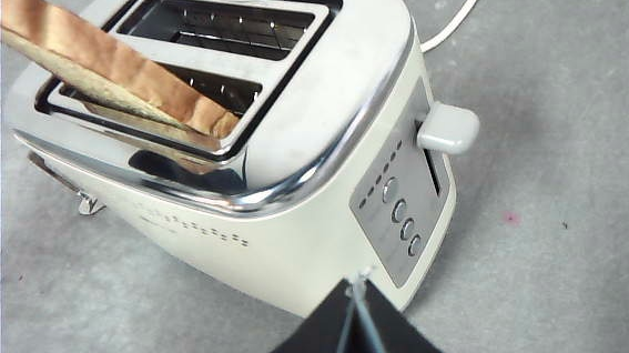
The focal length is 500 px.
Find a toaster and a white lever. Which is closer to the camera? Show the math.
Toaster: at (328, 188), depth ≈ 21.7 cm
White lever: at (449, 129), depth ≈ 25.7 cm
Compare the depths: 21.7 < 25.7
Closer to the camera: toaster
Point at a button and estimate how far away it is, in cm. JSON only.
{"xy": [401, 209], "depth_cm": 27.4}
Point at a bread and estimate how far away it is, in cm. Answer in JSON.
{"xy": [94, 62], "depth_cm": 20.2}
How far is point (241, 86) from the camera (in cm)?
25.5
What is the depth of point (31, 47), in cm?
19.8
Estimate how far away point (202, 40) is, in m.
0.344
